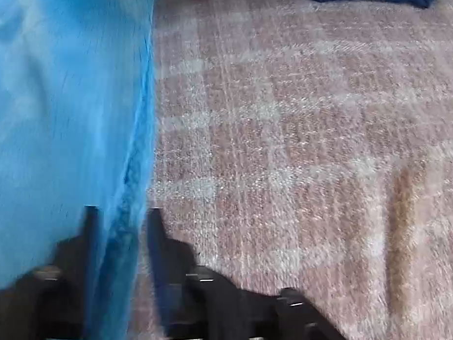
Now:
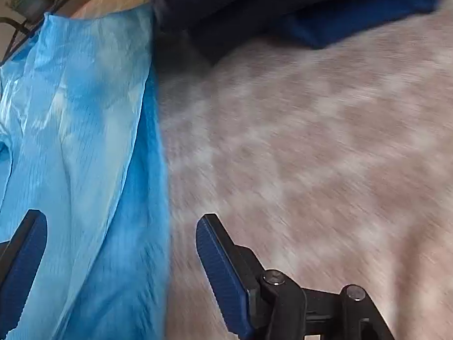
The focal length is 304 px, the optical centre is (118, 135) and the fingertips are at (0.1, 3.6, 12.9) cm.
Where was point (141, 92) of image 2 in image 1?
[136, 0]
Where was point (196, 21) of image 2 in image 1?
out of view
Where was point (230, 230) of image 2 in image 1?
[218, 140]
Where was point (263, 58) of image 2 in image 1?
out of view
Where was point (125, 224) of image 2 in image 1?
[102, 123]
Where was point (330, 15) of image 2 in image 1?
out of view
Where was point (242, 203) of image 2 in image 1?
[233, 114]
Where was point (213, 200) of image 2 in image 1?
[201, 109]
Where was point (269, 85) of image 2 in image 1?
[267, 18]
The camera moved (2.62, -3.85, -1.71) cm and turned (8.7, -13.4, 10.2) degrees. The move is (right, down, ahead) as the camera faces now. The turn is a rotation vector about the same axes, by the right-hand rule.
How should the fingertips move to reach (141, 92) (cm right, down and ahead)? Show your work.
Same point in image 1: (136, 0)
Lens distortion: too large to triangulate
Estimated depth ≈ 23.5 cm
Right of the camera = (x - centre x) * depth / focal length = (141 - 118) * 23.5 / 304 = 1.8 cm
Down from the camera = (y - centre y) * depth / focal length = (92 - 135) * 23.5 / 304 = -3.3 cm
Offset = (right, down, depth) - fingertips = (1.8, -3.3, 23.5) - (0.1, 3.6, 12.9) = (1.7, -6.9, 10.6) cm
Between the fingers? no
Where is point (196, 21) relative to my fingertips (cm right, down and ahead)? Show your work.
Same point in image 1: out of view, so can't triangulate
Estimated depth ≈ 17.1 cm
Right of the camera ≈ 4.8 cm
Down from the camera ≈ -6.9 cm
Offset = (right, down, depth) - fingertips = (4.8, -6.9, 17.1) - (0.1, 3.6, 12.9) = (4.7, -10.5, 4.2) cm
Between the fingers? no
